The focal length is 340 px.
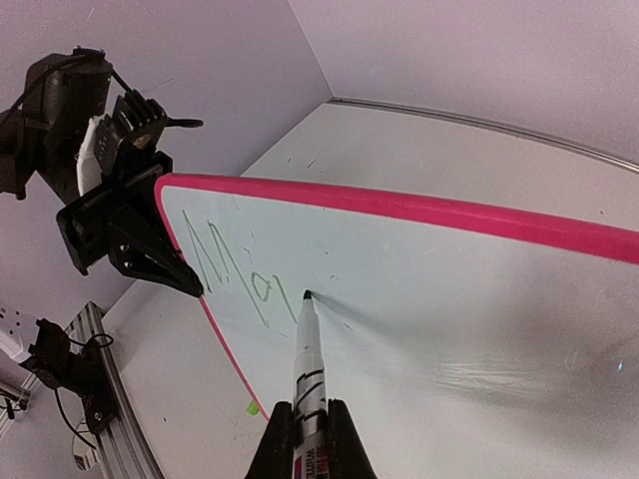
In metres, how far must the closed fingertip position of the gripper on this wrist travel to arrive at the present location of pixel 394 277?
0.047

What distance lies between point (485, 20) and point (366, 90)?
35.0 centimetres

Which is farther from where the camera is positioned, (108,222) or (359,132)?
(359,132)

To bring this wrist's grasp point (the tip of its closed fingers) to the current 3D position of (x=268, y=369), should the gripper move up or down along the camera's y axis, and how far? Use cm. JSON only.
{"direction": "down", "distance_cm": 3.6}

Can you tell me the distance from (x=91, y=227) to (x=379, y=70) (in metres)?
0.635

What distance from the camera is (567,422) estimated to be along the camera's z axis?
0.278 feet

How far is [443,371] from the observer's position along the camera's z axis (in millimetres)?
115

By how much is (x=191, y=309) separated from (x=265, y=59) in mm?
538

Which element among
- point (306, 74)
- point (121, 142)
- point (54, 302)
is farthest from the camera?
point (306, 74)

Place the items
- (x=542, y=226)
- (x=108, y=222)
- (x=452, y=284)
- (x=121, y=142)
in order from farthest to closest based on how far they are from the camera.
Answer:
(x=108, y=222)
(x=121, y=142)
(x=452, y=284)
(x=542, y=226)

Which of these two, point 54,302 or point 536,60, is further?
point 54,302

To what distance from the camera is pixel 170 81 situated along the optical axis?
0.571 m

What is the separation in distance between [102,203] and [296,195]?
0.163 m

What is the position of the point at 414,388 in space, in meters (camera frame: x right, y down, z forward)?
(0.043, 0.062, 0.132)

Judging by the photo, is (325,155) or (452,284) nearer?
(452,284)

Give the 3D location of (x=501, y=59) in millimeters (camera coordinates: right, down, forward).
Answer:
(296, -283, 430)

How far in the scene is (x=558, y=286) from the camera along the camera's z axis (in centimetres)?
6.9

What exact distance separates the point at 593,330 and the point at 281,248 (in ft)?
0.368

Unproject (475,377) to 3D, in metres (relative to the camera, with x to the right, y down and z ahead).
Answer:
(0.057, 0.048, 0.105)

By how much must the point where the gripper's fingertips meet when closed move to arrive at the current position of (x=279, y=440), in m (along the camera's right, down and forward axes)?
(-0.010, -0.005, -0.023)

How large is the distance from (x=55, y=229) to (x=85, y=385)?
0.295 m

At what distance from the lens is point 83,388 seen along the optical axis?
0.443 m

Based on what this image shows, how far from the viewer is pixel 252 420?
357 mm

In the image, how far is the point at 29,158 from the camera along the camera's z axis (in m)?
0.218

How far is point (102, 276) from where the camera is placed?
620 mm

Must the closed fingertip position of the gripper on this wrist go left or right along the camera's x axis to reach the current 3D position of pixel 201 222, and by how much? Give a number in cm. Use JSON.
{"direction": "left", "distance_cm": 5.9}

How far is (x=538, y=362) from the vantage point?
0.084 metres
